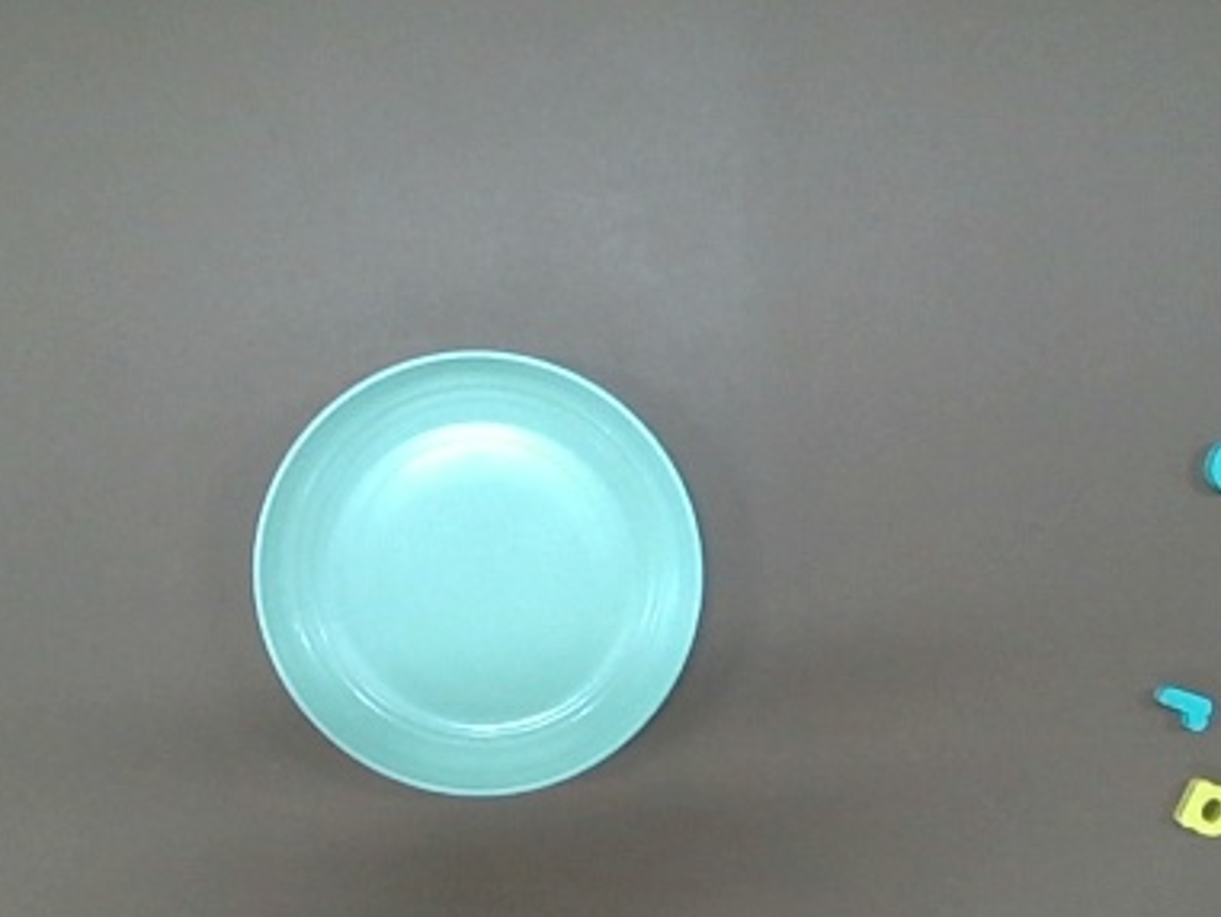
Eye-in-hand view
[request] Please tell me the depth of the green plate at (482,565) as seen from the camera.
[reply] 56.6 centimeters
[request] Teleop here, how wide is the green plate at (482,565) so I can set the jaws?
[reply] 19.7 centimeters
